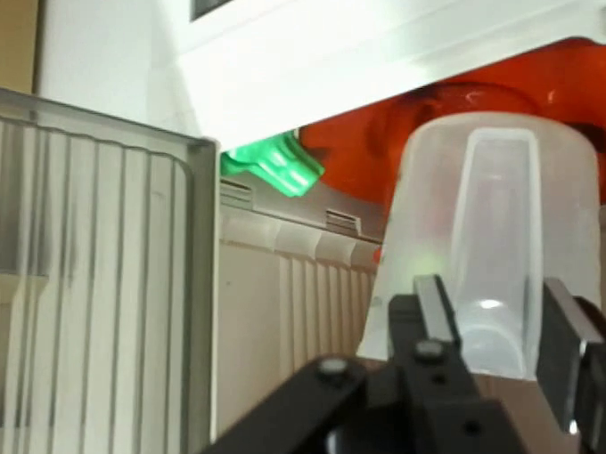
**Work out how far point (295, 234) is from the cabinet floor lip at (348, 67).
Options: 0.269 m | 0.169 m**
0.169 m

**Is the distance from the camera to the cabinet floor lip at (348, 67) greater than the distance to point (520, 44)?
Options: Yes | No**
Yes

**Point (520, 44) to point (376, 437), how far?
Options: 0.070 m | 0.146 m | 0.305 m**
0.146 m

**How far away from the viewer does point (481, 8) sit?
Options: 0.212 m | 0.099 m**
0.212 m

